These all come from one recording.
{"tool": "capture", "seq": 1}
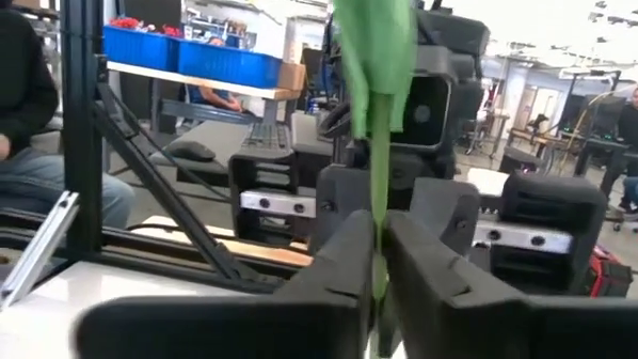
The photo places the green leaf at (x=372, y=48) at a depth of 9.2 centimeters.
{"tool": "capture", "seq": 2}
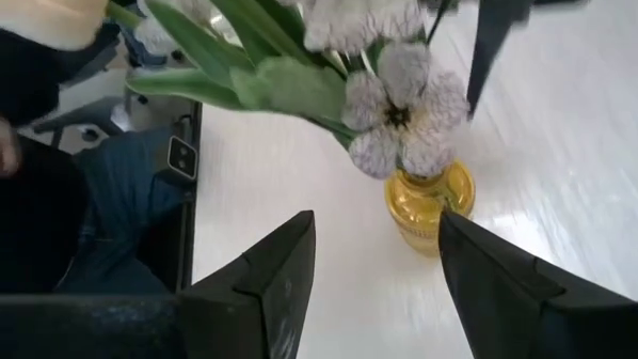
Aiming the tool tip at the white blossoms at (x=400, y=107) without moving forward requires 0.4 centimeters right and 3.8 centimeters up.
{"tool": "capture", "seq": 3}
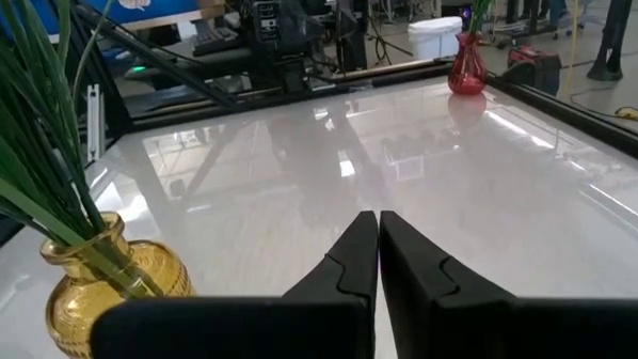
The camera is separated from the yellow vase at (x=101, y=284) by 16.2 centimeters.
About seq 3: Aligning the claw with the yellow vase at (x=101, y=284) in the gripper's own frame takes 12.7 centimeters left and 5.3 centimeters down.
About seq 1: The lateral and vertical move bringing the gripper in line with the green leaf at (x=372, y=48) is 0.4 centimeters left and 5.3 centimeters up.
